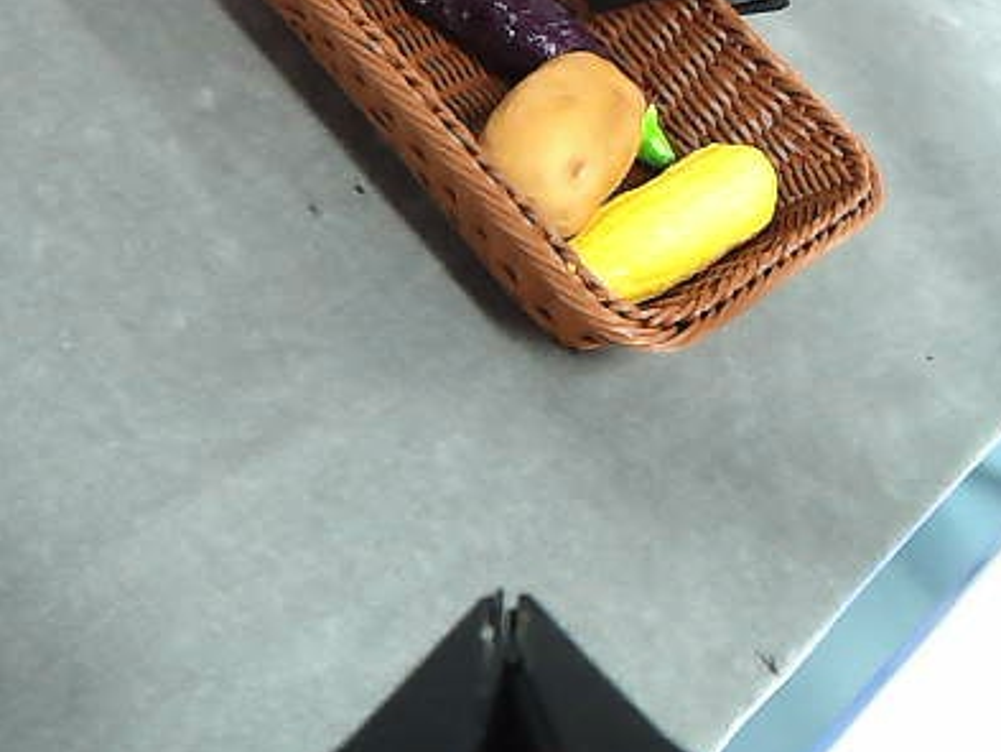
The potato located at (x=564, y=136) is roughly 56 millimeters across.
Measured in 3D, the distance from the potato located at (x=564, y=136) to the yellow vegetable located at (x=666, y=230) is 56 millimeters.
